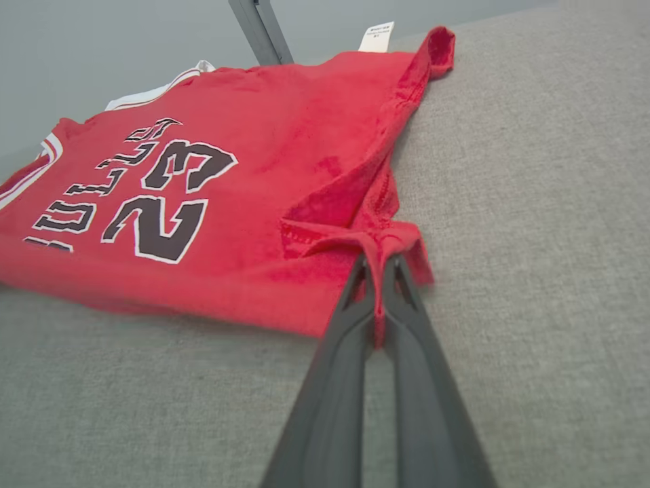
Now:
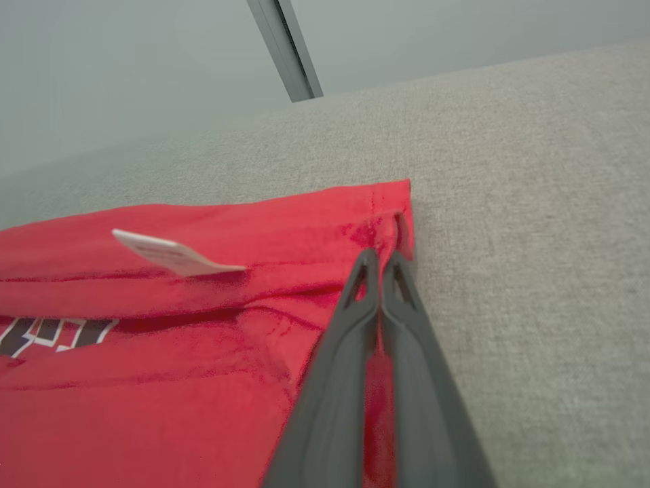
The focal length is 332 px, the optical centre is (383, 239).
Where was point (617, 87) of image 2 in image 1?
[554, 36]
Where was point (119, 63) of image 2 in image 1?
[87, 45]
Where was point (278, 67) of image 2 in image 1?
[249, 41]
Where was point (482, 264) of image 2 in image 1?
[457, 163]
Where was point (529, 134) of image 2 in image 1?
[486, 74]
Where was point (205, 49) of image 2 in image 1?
[175, 26]
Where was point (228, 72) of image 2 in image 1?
[200, 48]
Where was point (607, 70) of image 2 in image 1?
[546, 24]
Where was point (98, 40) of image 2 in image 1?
[63, 22]
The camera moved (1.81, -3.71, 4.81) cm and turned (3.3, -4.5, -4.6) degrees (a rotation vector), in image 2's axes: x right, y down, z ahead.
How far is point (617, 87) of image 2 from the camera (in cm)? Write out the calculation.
Match in image 1: (554, 36)
Lens distortion: too large to triangulate
Estimated depth ≈ 20.4 cm
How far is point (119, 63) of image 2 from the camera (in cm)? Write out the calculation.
Match in image 1: (87, 45)
Lens distortion: too large to triangulate
Estimated depth ≈ 57.3 cm
